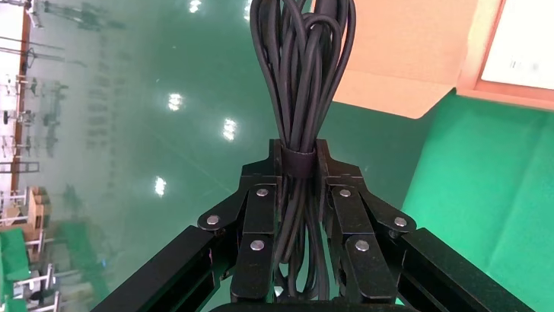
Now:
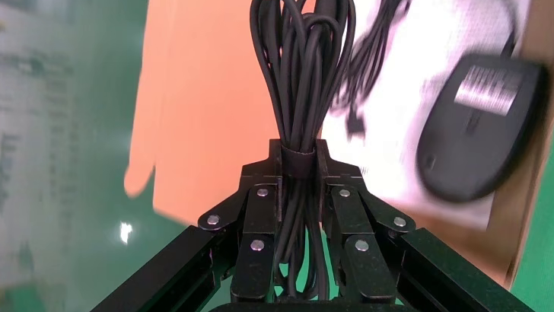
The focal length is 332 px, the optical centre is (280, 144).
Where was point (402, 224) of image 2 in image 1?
on the gripper
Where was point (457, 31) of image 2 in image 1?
out of view
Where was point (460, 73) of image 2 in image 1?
out of view
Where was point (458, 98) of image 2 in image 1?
out of view
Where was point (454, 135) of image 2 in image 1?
out of view
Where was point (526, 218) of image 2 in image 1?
out of view
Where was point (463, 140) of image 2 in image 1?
out of view
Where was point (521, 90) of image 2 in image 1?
out of view
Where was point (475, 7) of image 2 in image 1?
out of view
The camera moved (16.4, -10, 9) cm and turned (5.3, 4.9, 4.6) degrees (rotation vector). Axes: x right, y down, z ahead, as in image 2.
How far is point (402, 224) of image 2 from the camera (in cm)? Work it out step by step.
Match in image 1: it moves with the camera, so can't triangulate
Depth ≈ 10.8 cm
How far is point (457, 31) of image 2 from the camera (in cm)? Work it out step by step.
Match in image 1: out of view, so can't triangulate
Depth ≈ 22.9 cm
